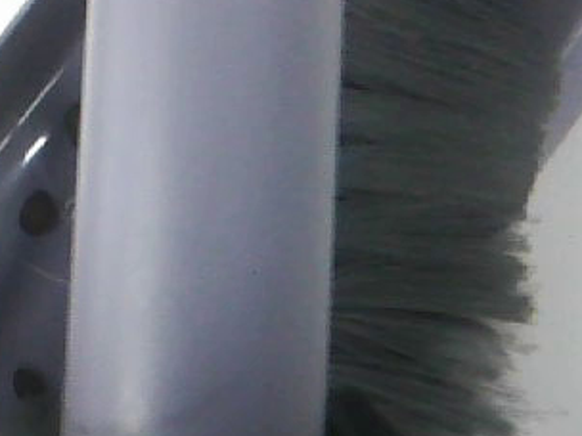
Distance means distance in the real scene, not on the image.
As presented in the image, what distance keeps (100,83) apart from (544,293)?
0.110 meters

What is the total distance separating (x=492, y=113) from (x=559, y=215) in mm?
22

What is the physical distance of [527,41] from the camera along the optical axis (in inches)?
7.07

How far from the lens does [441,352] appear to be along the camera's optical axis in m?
0.179

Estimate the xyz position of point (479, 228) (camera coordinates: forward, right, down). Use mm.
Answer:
(181, 34, 2)

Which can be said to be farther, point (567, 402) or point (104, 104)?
point (567, 402)

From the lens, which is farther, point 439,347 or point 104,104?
point 439,347

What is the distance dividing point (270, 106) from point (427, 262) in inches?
3.49

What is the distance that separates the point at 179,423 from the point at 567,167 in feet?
0.371

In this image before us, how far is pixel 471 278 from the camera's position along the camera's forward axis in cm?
18.1

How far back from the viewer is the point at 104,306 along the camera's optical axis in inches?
3.75

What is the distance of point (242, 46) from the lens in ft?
0.312

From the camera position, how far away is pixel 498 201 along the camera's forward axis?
0.181m

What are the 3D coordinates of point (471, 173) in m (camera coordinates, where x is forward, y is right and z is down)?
(0.179, 0.033, -0.008)

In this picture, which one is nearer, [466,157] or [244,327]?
[244,327]

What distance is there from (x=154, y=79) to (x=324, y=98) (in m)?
0.018

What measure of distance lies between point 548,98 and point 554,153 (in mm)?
11

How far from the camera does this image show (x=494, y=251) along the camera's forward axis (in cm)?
18.2

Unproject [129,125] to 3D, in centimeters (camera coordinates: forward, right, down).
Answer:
(9.6, -1.6, -0.9)

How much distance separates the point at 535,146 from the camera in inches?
7.14

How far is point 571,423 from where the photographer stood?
17.9 centimetres
